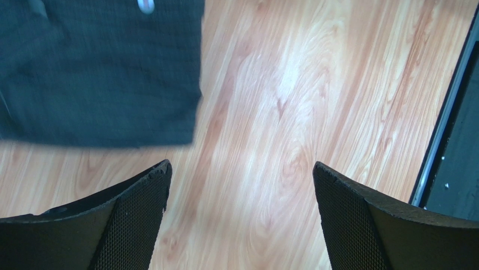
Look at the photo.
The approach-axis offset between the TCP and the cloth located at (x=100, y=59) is 12.6 cm.
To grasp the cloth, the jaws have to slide left.
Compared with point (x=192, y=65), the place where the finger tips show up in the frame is lower.
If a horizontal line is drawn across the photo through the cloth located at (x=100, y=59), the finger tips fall below it.
